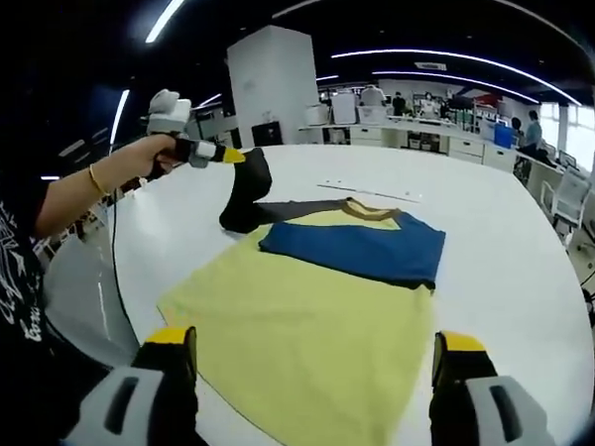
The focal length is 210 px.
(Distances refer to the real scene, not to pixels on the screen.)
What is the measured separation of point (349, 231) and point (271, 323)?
0.212 m

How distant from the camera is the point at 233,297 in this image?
0.902 ft

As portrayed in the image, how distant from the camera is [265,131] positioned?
8.645 feet

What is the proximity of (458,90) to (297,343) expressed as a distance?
6807 mm

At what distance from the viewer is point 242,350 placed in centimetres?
20.1

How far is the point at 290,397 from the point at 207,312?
0.541 ft

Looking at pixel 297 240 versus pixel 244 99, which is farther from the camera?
pixel 244 99

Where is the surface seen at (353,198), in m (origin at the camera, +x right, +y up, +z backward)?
(0.136, 0.060, -0.496)

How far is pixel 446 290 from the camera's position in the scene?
0.218 m

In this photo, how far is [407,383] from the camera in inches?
5.33

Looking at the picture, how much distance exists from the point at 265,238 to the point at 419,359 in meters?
0.315

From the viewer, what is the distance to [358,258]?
0.301 metres

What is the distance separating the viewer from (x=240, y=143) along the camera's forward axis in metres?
3.283

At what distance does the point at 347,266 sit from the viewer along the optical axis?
0.292 m

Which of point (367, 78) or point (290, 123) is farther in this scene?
point (367, 78)

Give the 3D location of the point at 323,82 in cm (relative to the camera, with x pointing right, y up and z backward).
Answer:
(72.5, 433.8, -535.2)

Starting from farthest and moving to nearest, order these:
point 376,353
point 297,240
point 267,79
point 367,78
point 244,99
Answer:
1. point 367,78
2. point 244,99
3. point 267,79
4. point 297,240
5. point 376,353

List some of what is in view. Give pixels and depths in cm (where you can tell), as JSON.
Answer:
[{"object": "shirt", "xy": [310, 323], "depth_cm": 22.3}, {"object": "dark sleeve", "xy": [249, 193], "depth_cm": 39.1}, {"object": "bench", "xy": [499, 219]}]
